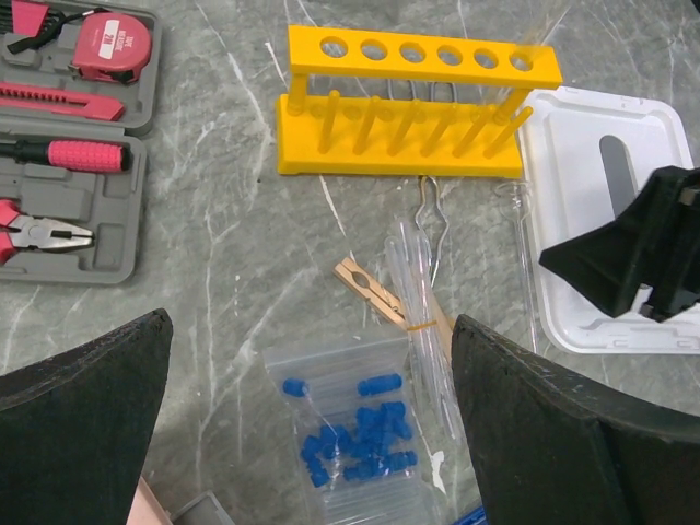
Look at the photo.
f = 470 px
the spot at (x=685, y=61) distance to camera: 0.614 m
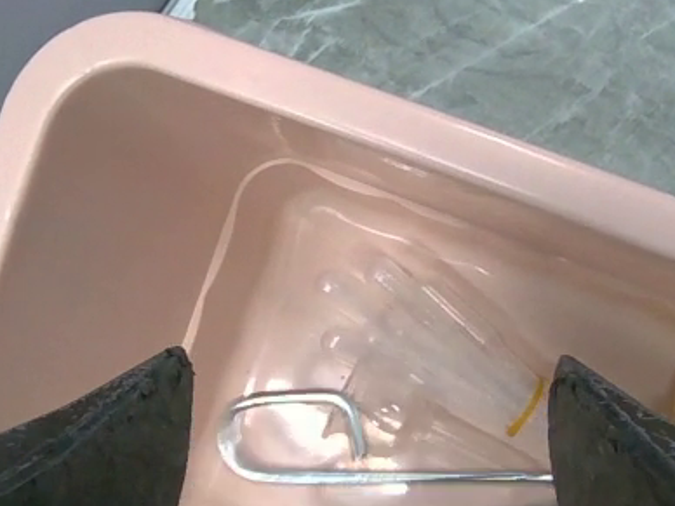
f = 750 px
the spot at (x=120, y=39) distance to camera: 0.161 m
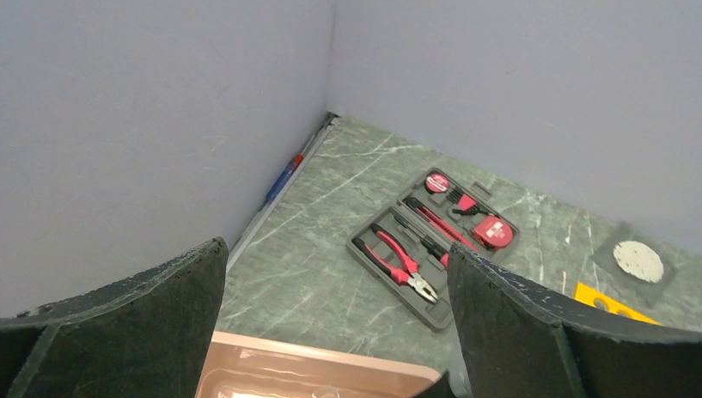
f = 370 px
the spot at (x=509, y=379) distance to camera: 0.088 m
